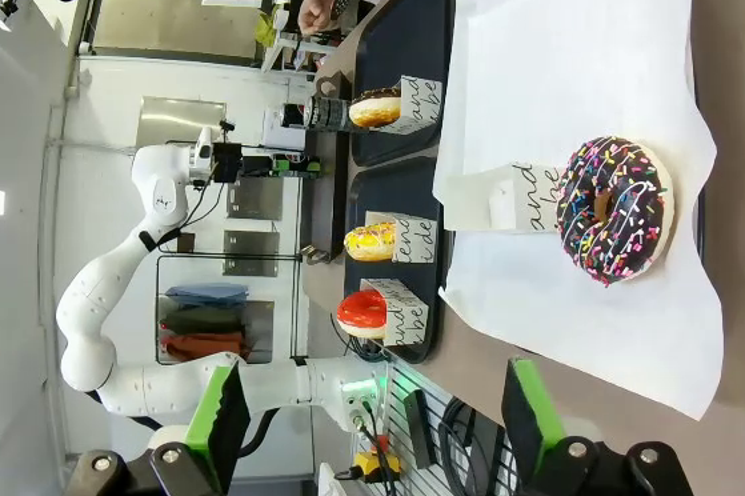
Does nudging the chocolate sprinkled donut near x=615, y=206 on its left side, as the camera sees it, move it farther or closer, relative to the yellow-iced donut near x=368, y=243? farther
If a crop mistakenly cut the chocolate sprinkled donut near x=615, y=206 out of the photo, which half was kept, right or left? left
